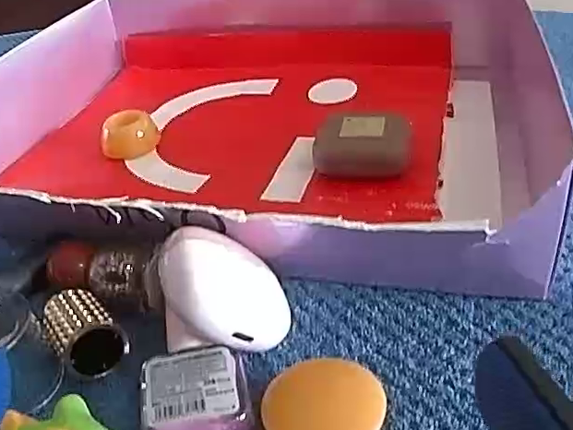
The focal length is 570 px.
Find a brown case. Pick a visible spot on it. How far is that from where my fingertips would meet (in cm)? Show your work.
Where the fingertips would meet: pixel (245, 337), depth ≈ 12.9 cm
Brown case: pixel (362, 144), depth ≈ 27.2 cm
Forward = object depth - fingertip depth = 27.2 - 12.9 = 14.3 cm
Right of the fingertips ≈ 5.8 cm
Down from the fingertips ≈ -5.5 cm
Straight-line distance = sqrt(forward^2 + right^2 + down^2) = sqrt(14.3^2 + 5.8^2 + (-5.5)^2) = 16.4 cm
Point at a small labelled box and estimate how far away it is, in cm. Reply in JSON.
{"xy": [196, 400], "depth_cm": 16.6}
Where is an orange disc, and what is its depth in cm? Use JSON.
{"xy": [323, 411], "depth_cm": 15.8}
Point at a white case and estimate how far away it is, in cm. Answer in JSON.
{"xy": [231, 289], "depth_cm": 18.6}
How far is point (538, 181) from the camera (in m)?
0.231
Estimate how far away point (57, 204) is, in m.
0.236
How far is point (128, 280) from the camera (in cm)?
21.7
